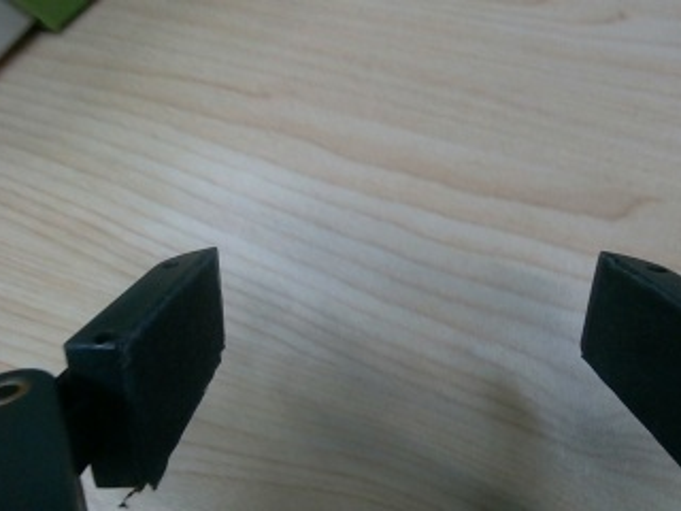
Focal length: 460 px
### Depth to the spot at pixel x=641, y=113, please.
6.3 inches

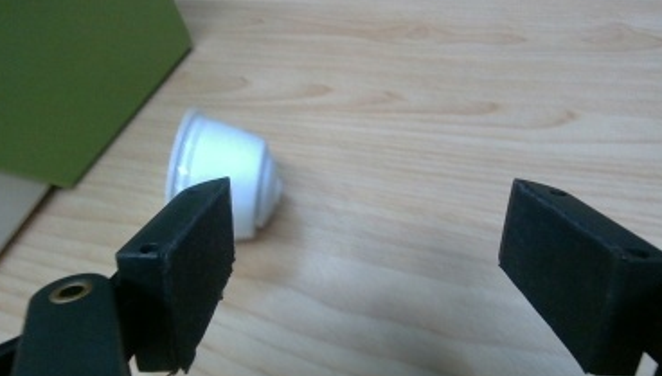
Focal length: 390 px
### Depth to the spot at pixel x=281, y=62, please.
9.1 inches

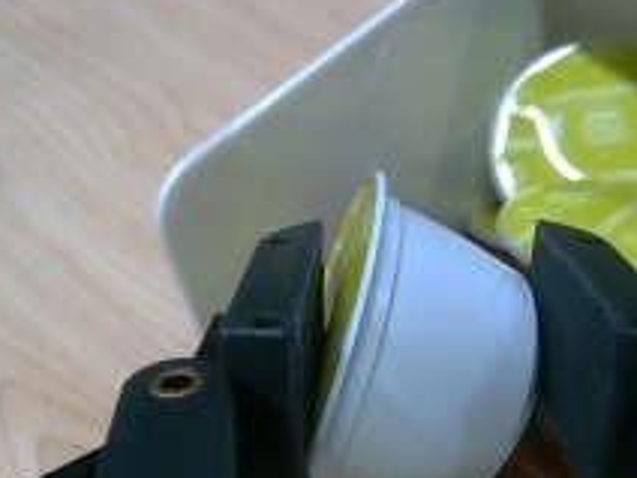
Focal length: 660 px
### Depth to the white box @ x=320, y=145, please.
5.0 inches

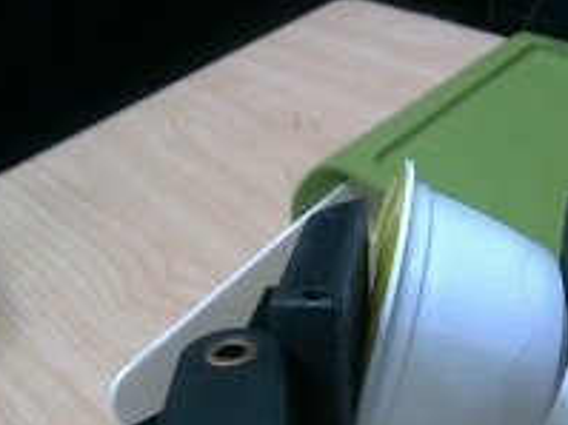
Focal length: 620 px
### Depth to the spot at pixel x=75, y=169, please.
19.3 inches

